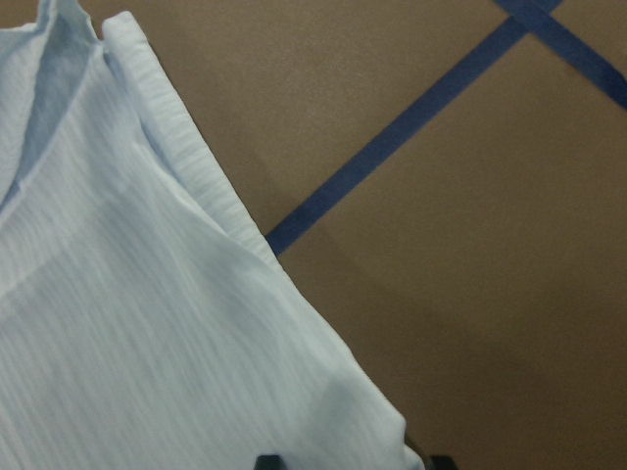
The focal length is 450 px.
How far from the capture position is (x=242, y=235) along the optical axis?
0.566ft

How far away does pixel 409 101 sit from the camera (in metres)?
0.18

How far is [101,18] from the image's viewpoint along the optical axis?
0.22m

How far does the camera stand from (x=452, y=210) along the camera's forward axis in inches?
6.75

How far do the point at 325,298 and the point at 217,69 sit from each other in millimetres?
114

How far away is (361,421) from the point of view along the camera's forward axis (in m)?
0.15

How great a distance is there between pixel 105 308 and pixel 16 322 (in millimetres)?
46

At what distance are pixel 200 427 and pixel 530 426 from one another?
0.12 metres

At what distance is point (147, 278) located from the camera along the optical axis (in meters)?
0.19

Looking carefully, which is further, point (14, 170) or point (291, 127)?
point (14, 170)

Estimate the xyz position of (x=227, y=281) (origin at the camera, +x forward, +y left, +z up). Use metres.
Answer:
(0.171, 0.033, -0.018)

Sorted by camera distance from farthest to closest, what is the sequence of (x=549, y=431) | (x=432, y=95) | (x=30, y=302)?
(x=30, y=302)
(x=432, y=95)
(x=549, y=431)

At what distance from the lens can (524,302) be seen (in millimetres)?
161

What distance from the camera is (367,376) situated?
16.7cm

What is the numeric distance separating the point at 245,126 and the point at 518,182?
112 millimetres

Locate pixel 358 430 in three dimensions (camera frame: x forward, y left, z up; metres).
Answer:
(0.152, -0.015, -0.066)

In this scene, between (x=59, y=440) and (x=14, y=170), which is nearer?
(x=59, y=440)

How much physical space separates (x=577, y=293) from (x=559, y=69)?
8.4cm

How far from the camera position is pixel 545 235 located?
0.16 m

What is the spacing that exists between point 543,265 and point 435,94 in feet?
0.25

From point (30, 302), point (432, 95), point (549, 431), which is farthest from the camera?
point (30, 302)

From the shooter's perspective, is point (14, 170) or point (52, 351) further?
point (14, 170)

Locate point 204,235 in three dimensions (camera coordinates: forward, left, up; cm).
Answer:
(17.4, 4.2, -0.1)
